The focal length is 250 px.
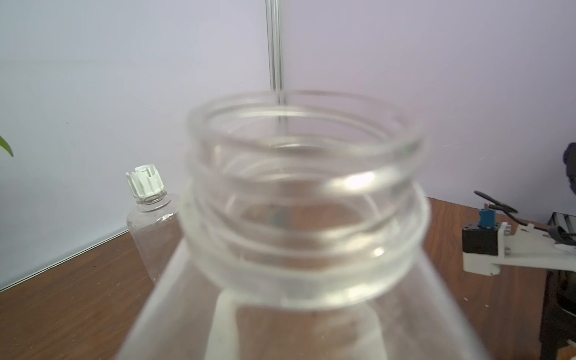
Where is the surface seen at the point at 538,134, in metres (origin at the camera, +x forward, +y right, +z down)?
(0.464, 0.461, -0.077)

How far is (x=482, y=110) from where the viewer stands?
50.2 centimetres

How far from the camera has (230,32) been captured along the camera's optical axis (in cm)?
62.0

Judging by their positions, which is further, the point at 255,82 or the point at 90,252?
the point at 255,82

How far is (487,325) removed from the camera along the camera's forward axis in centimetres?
28.9

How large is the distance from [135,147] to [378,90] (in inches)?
21.29

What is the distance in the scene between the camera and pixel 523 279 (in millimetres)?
349

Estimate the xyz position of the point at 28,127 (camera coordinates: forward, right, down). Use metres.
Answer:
(0.406, -0.401, -0.075)

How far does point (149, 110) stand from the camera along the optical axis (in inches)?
20.69

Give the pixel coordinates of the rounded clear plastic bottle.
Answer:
[150, 233]

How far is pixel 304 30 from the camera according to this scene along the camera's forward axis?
66.3cm

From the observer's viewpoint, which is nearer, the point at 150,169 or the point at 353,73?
the point at 150,169

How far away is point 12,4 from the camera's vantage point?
37.6cm

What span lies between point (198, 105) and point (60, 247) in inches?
14.65

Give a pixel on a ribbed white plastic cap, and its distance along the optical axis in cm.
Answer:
(144,185), 28.1 cm

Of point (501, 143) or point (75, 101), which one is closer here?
point (75, 101)

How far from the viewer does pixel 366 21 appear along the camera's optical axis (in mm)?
573

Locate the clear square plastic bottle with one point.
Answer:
(302,233)

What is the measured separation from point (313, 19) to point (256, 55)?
0.16 meters

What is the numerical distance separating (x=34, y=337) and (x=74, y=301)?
0.06m
